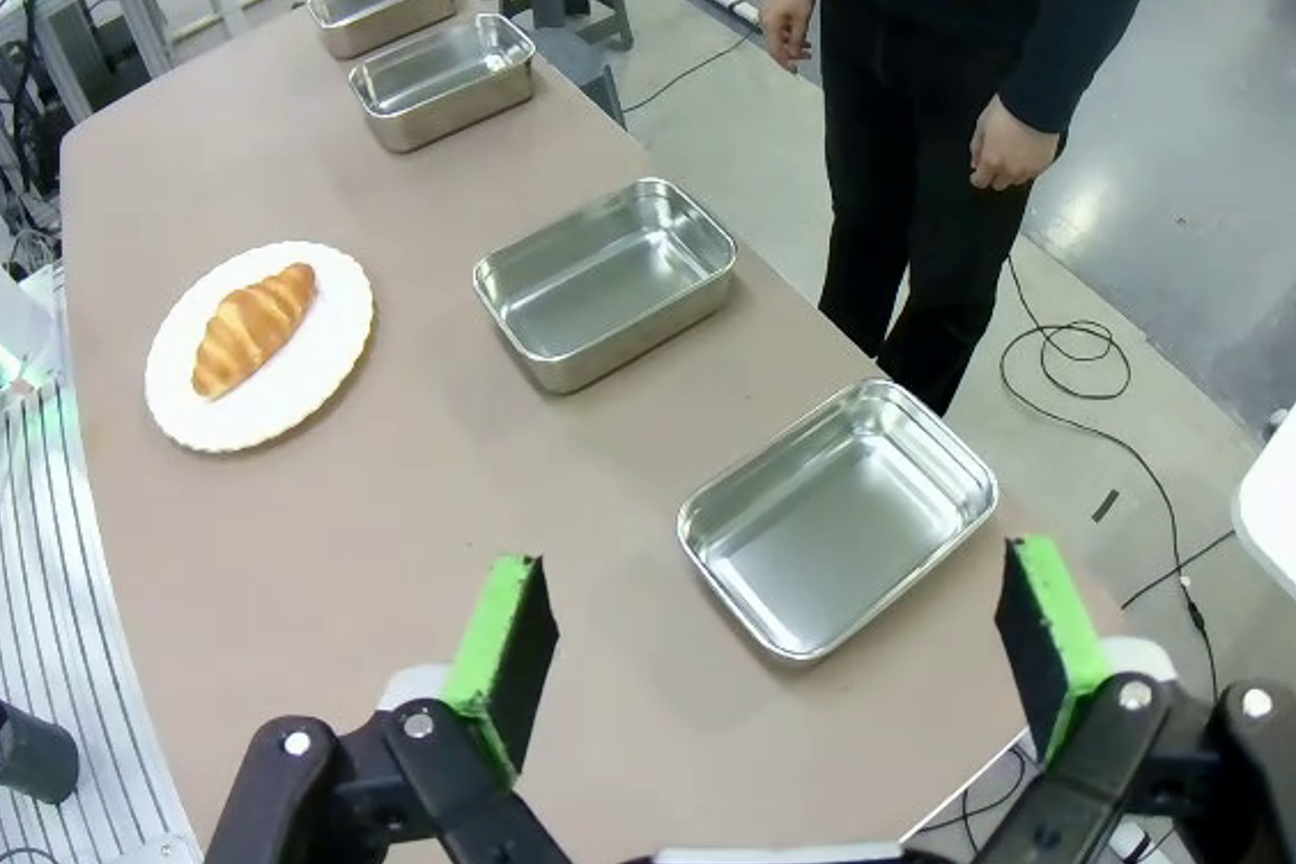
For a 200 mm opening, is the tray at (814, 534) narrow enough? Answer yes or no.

Yes.

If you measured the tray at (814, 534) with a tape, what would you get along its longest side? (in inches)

7.3 in.

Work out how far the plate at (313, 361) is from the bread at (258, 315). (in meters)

0.066 m.

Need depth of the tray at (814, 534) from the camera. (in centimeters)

54.4 cm.

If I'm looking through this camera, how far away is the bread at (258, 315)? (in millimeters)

611 mm.

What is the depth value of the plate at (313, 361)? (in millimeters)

614 mm.

